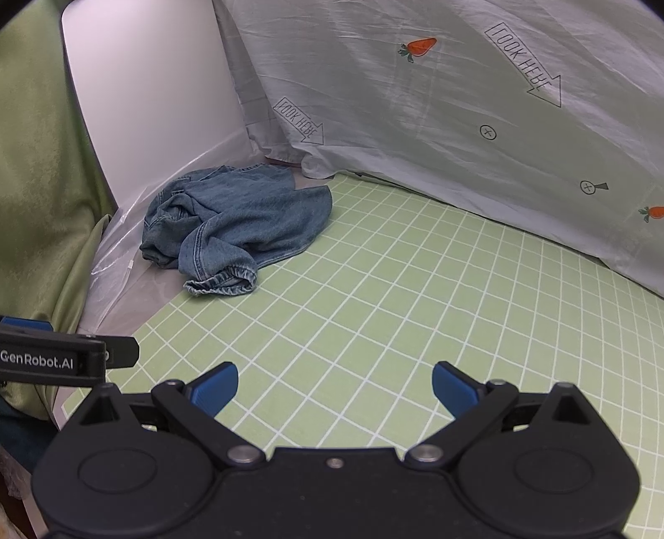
What distance is there between the green grid mat at x=394, y=298 and the spot at pixel x=177, y=330? Report lengths in centimetres.
A straight line from the green grid mat at x=394, y=298 to the spot at pixel x=177, y=330 would be 27.3 centimeters long.

What distance is there between the spot at pixel x=404, y=72 and the spot at pixel x=348, y=413? Report lengths in centimetres.
The vector from the spot at pixel x=404, y=72 to the spot at pixel x=348, y=413 has a length of 50.5 centimeters.

Let me know the depth of the spot at pixel x=350, y=144. Report lengths in centimetres.
In camera coordinates, the spot at pixel x=350, y=144 has a depth of 60.1 centimeters.

Please give distance of the spot at pixel x=350, y=144 from the spot at pixel x=520, y=313. Report lengths in centimetres.
Going straight from the spot at pixel x=350, y=144 to the spot at pixel x=520, y=313 covers 45.4 centimeters.

Tell me which of the spot at pixel x=404, y=72 and the green grid mat at x=394, y=298 is more distant from the lens.
Of the spot at pixel x=404, y=72 and the green grid mat at x=394, y=298, the one sitting further away is the spot at pixel x=404, y=72.

How far are the spot at pixel x=455, y=355 and the spot at pixel x=504, y=222 from each other? Report lengths in centimetres.
Taking depth into account, the spot at pixel x=455, y=355 and the spot at pixel x=504, y=222 are 31.0 centimeters apart.

depth from camera for the spot at pixel x=177, y=330
Report lengths in centimetres.
The photo places the spot at pixel x=177, y=330 at a depth of 35.1 centimeters.

In this picture, how far from the camera is the spot at pixel x=504, y=222? Report lengths in centimetres.
The distance between the lens and the spot at pixel x=504, y=222 is 48.6 centimeters.

